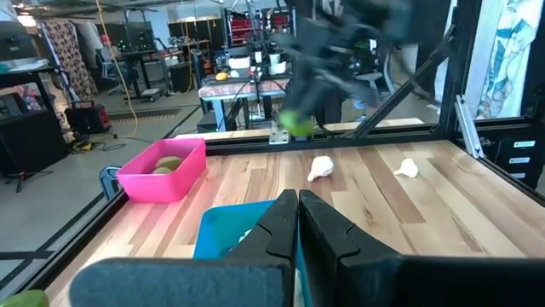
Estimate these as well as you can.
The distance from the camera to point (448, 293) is 3.7 cm.
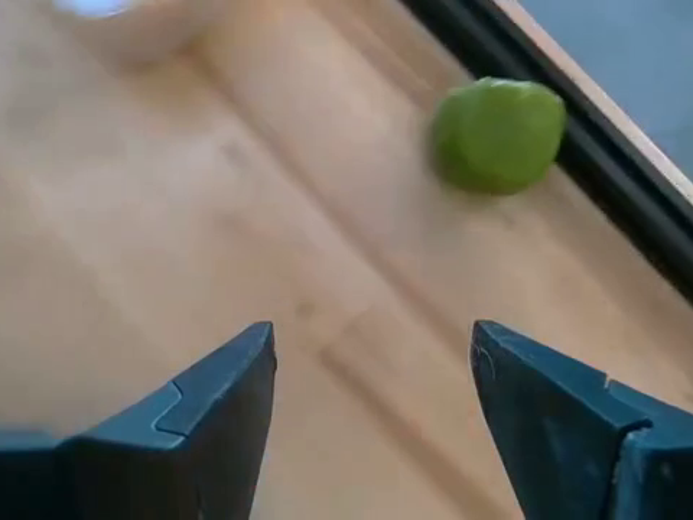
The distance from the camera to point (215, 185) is 19.9 cm.
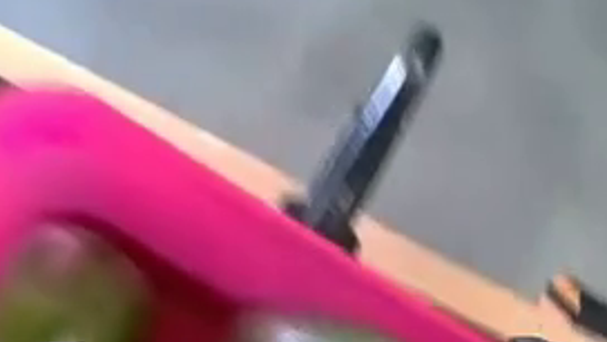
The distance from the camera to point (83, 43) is 123.3 cm.
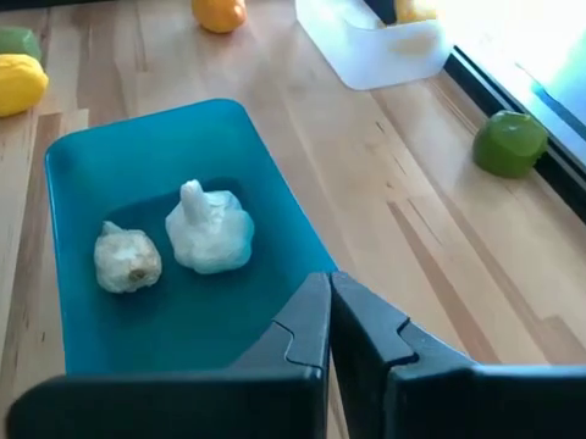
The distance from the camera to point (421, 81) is 40.5 cm.
